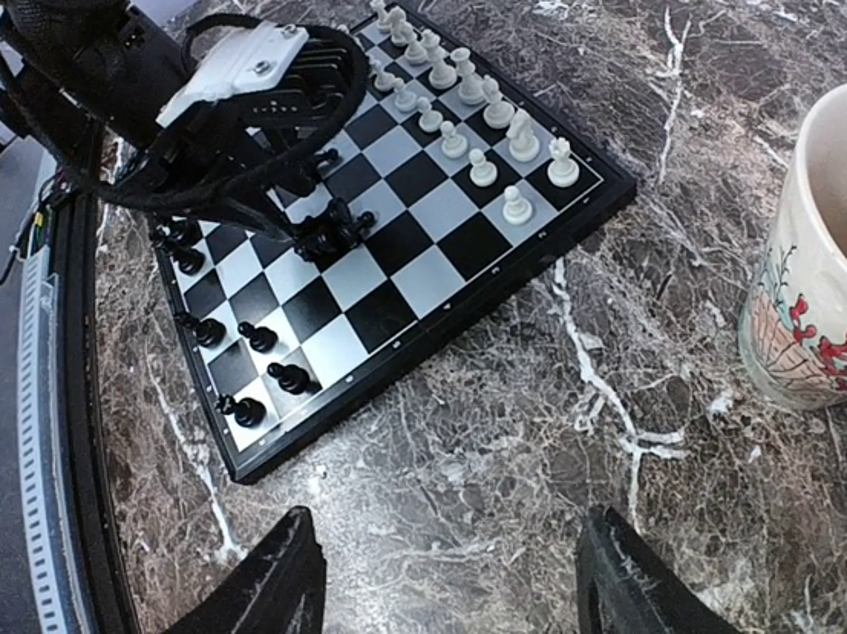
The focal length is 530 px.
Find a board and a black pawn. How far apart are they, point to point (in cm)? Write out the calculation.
Board: pixel (362, 316), depth ≈ 28.7 cm
Black pawn: pixel (264, 339), depth ≈ 29.2 cm
Difference in the image plane ≈ 6.2 cm
Depth difference = 29.2 - 28.7 = 0.5 cm
Distance = √(difference in the image plane² + depth difference²) = √(6.2² + 0.5²) = 6.2 cm
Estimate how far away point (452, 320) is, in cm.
27.2
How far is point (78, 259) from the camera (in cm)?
42.0
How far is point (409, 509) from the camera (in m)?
0.248
